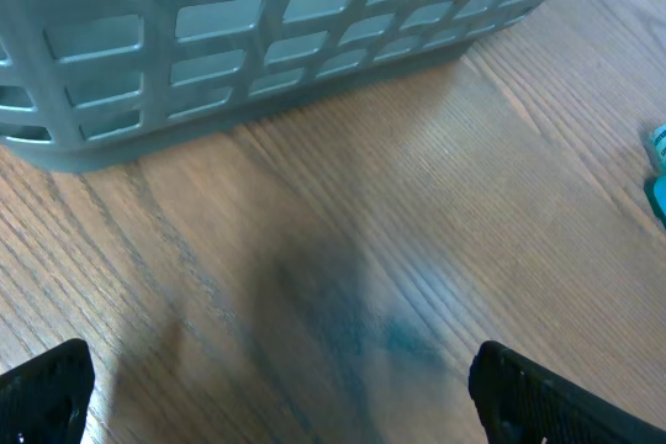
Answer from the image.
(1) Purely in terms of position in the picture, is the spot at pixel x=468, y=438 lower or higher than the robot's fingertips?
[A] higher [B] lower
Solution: [B]
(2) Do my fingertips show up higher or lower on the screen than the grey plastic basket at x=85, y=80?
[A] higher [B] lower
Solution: [B]
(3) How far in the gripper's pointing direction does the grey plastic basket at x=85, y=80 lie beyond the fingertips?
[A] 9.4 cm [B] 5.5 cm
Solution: [B]
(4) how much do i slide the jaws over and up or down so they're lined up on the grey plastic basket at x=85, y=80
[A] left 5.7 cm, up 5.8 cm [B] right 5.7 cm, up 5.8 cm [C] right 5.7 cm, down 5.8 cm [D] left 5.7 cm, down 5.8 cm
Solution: [A]
